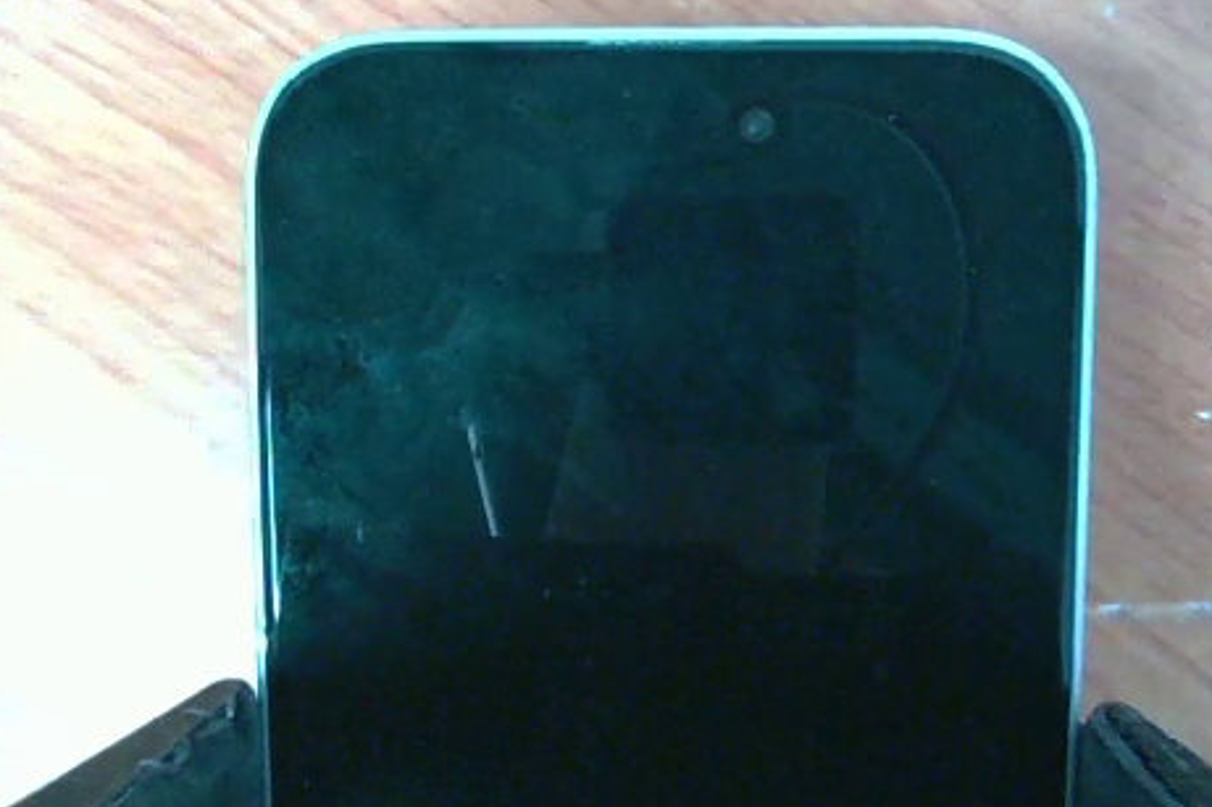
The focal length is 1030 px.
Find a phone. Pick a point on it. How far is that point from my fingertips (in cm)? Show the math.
Where the fingertips would meet: pixel (672, 737), depth ~ 9.6 cm
Phone: pixel (671, 340), depth ~ 8.7 cm
Ahead = object depth - fingertip depth = 8.7 - 9.6 = -0.9 cm
Right of the fingertips ~ 0.0 cm
Down from the fingertips ~ -3.6 cm
Straight-line distance = sqrt(ahead**2 + right**2 + down**2) = sqrt((-0.9)**2 + 0.0**2 + (-3.6)**2) = 3.7 cm
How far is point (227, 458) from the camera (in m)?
0.124
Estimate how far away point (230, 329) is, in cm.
12.4
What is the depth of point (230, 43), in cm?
12.5
